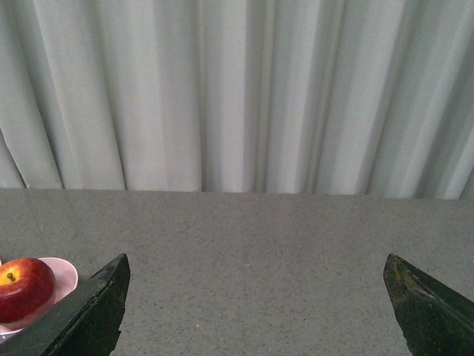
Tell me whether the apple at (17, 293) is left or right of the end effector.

Left for the apple at (17, 293).

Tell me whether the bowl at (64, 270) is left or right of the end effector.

Left for the bowl at (64, 270).

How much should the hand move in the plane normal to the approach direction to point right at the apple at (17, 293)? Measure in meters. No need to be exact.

It's 0.25 m to the left and 0.21 m down in the gripper's frame.

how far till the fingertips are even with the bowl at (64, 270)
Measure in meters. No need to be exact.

0.25 m from the fingertips.

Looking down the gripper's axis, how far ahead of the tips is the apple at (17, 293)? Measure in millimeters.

The apple at (17, 293) is 176 mm ahead.

